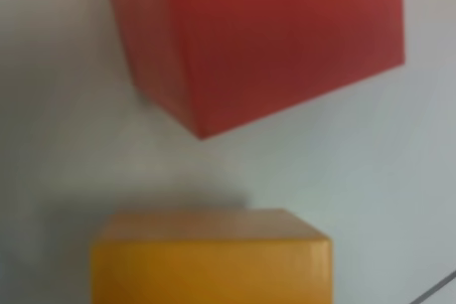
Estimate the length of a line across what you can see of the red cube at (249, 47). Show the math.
Real span ≈ 5.4 cm
Opposite edges: (124, 47), (404, 47)
Apparent span = 404 − 124 = 280 px
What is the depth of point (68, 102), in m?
0.128
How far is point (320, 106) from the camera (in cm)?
15.4
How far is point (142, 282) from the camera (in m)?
0.101
